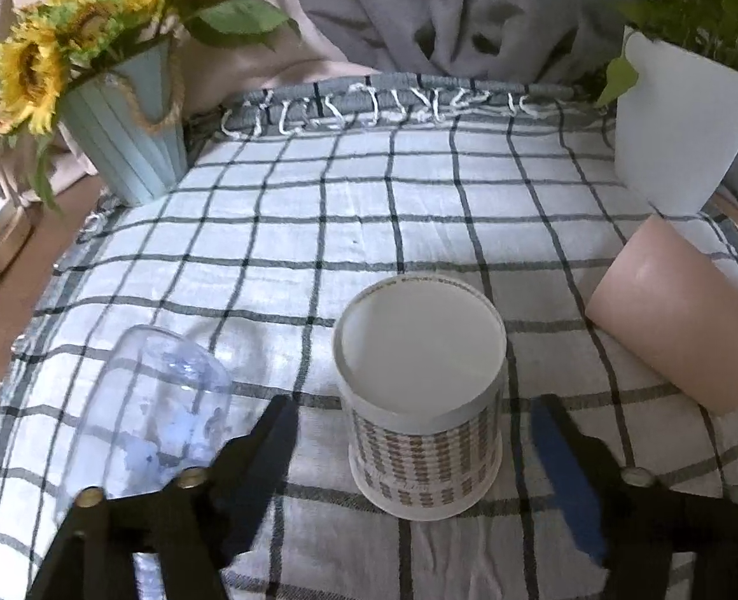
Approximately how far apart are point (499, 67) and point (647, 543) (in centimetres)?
45.4

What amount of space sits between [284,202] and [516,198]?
198 mm

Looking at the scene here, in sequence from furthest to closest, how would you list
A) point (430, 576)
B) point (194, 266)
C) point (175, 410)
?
point (194, 266), point (175, 410), point (430, 576)

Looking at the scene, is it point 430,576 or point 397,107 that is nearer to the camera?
point 430,576

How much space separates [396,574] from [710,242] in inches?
13.59

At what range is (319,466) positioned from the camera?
17.7 centimetres

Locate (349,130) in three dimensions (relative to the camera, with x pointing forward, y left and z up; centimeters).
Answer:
(41.4, 2.5, 19.1)

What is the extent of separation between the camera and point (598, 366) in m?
0.189

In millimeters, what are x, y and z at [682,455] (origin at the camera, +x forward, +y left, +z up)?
(143, -161, -84)

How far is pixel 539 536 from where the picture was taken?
5.44 inches

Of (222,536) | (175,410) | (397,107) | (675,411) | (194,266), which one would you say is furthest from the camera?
(397,107)

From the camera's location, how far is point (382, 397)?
0.329 feet

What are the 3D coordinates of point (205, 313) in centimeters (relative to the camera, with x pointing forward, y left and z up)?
(25.2, 11.2, -0.9)

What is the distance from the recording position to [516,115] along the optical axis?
1.273 feet

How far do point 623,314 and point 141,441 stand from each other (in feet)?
0.905

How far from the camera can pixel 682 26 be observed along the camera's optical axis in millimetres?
169

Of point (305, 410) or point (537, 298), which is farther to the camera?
point (537, 298)

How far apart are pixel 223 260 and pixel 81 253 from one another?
0.201 meters

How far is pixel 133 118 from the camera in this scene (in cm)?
30.0

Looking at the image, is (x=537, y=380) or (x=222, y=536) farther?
(x=537, y=380)

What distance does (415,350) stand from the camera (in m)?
0.109

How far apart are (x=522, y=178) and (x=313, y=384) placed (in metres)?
0.251

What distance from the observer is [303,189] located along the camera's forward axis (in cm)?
33.7
